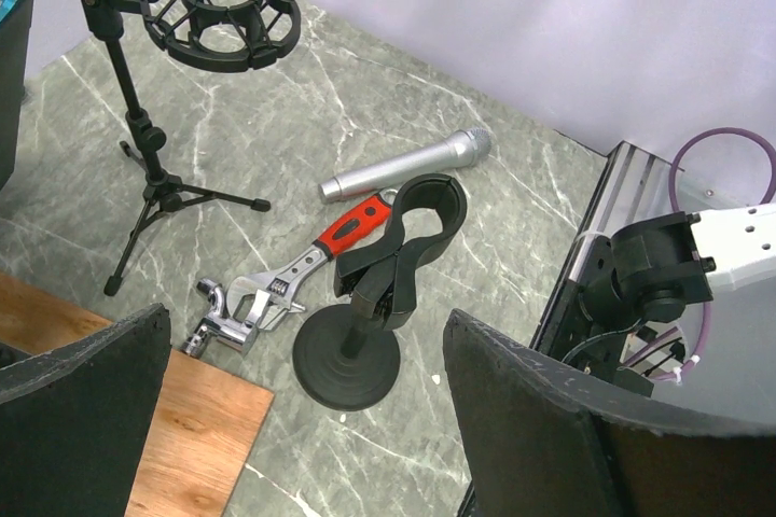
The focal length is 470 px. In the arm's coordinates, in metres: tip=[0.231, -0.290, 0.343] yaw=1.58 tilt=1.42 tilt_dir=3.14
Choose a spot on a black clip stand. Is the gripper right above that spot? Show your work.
Black clip stand: at (347, 347)
Where the gripper would land: (277, 458)
Error right in the image ≈ 0.061 m
Error up in the image ≈ 0.097 m
Image right, in the arm's axes = (cos(yaw), sin(yaw)) = (cos(1.58), sin(1.58)) = (-0.009, 1.000)
Image up, in the arm's axes = (-sin(yaw), cos(yaw)) = (-1.000, -0.009)
Move = error right * image right + error up * image up = 0.061 * (-0.009, 1.000) + 0.097 * (-1.000, -0.009) = (-0.098, 0.060) m
Target = tip + move = (0.231, -0.290) + (-0.098, 0.060) = (0.133, -0.230) m
Distance to move = sqrt((-0.098)^2 + 0.060^2) = 0.115 m
Lined up (within 0.02 m)? 0.115 >= 0.02, so no
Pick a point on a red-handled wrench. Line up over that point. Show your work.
Red-handled wrench: at (280, 280)
Where the gripper would land: (277, 458)
Error right in the image ≈ -0.008 m
Error up in the image ≈ 0.176 m
Image right, in the arm's axes = (cos(yaw), sin(yaw)) = (cos(1.58), sin(1.58)) = (-0.009, 1.000)
Image up, in the arm's axes = (-sin(yaw), cos(yaw)) = (-1.000, -0.009)
Move = error right * image right + error up * image up = -0.008 * (-0.009, 1.000) + 0.176 * (-1.000, -0.009) = (-0.176, -0.010) m
Target = tip + move = (0.231, -0.290) + (-0.176, -0.010) = (0.055, -0.300) m
Distance to move = sqrt((-0.176)^2 + (-0.010)^2) = 0.176 m
Already lined up (within 0.02 m)? 0.176 >= 0.02, so no
